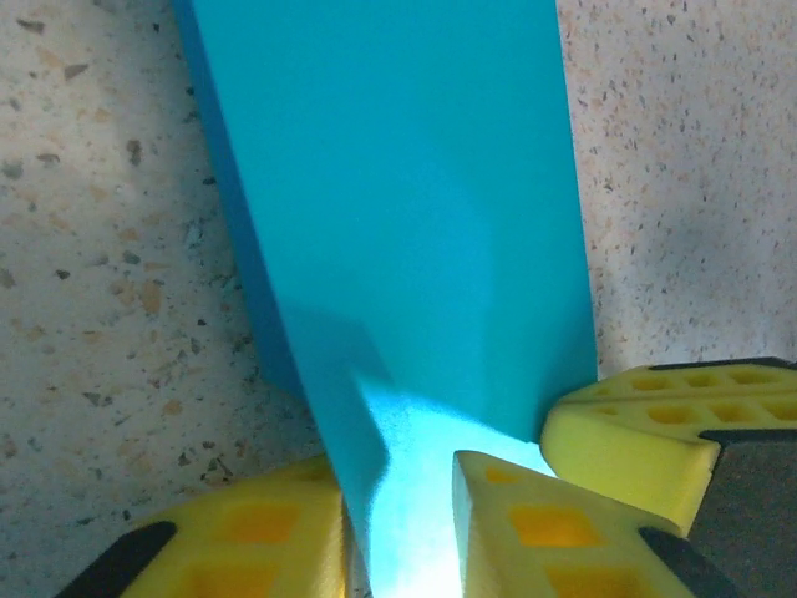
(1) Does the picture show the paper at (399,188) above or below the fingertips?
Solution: Above
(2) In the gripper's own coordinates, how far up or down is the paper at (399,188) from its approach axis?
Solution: Up: 4.8 cm
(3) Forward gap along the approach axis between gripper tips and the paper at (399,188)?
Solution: 3.0 cm
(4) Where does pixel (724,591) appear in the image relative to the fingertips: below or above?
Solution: Below
